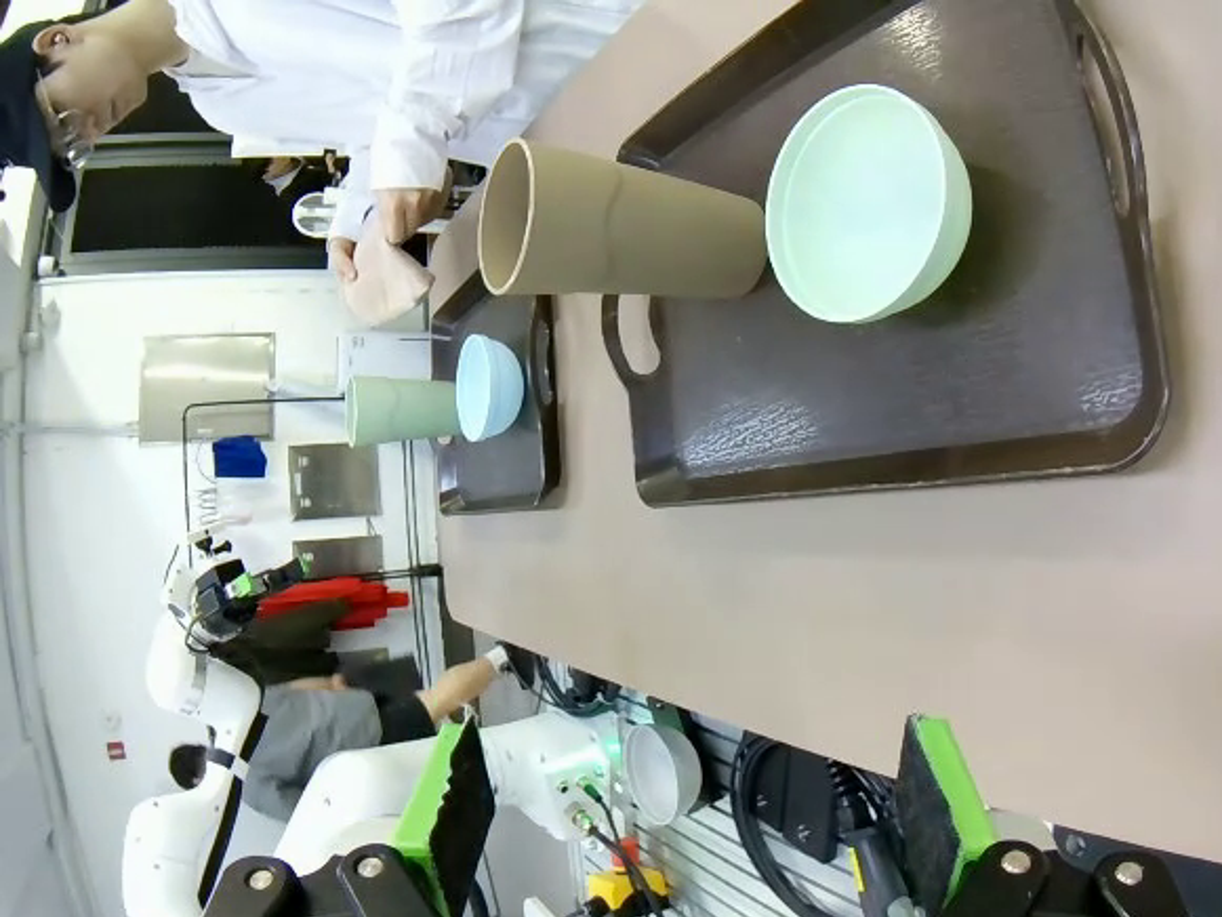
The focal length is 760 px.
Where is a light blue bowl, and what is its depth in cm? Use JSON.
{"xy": [489, 367], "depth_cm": 75.6}
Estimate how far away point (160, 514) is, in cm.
357.9
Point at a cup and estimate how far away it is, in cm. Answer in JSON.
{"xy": [573, 221], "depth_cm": 36.7}
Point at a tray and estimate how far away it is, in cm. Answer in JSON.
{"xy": [1025, 373], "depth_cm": 31.4}
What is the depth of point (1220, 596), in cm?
24.5
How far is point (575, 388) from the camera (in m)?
0.70
